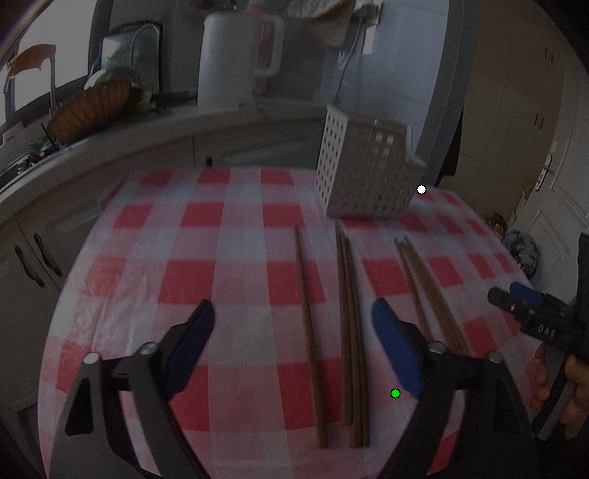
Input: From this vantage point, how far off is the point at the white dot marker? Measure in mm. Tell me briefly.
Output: 484 mm or so.
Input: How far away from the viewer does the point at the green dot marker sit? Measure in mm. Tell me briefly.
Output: Somewhere near 154 mm.
